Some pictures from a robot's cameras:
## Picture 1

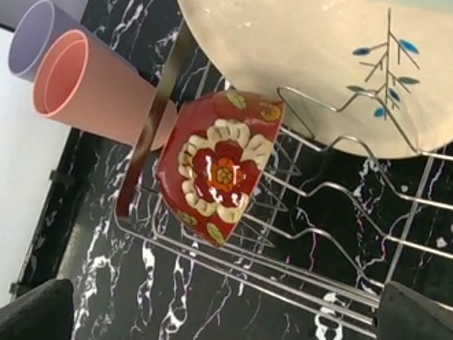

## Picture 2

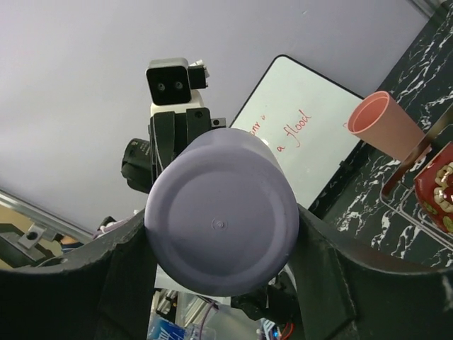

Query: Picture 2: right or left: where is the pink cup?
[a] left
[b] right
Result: b
